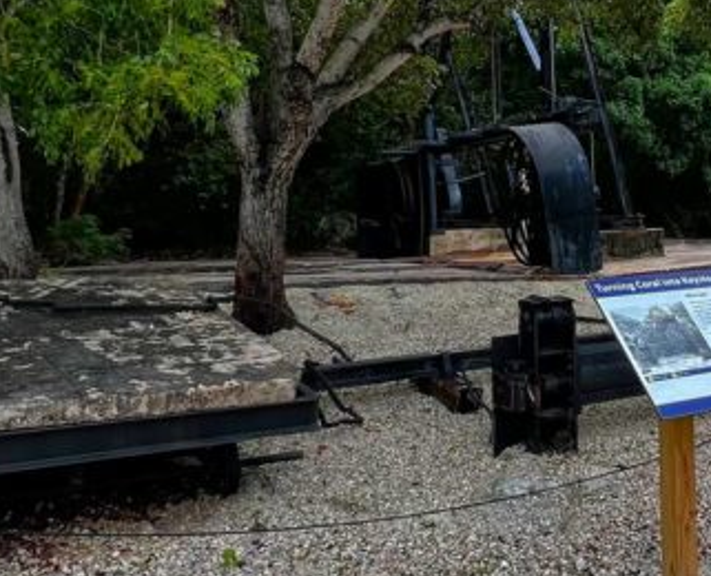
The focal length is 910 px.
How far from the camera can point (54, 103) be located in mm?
4206

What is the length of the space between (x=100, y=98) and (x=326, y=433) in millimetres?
2164

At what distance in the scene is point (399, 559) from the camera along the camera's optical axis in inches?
132

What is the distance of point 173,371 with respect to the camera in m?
3.68

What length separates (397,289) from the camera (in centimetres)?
874

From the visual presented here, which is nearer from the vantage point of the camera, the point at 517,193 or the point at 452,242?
the point at 517,193

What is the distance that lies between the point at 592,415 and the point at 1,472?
3.15 meters

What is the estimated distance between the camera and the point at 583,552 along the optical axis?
3240mm

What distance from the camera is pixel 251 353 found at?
157 inches

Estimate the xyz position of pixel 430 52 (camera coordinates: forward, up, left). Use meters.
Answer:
(9.31, 2.45, -0.79)

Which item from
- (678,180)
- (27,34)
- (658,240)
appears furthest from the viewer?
(678,180)

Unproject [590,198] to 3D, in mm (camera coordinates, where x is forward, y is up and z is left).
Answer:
(6861, 695, -1826)

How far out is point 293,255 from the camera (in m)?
14.3

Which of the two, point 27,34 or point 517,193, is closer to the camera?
point 27,34

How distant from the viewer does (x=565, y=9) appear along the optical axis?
7.28 meters

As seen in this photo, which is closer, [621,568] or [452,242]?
[621,568]

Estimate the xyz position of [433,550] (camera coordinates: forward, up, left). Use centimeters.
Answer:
(339, -95, -30)

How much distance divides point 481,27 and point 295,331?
118 inches

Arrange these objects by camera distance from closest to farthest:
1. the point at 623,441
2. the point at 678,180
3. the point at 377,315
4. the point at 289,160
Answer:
the point at 623,441 < the point at 289,160 < the point at 377,315 < the point at 678,180

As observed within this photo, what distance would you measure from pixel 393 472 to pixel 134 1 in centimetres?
232

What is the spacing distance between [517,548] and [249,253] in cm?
392

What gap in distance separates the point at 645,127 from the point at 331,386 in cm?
1051

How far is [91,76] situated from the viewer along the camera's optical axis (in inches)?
137
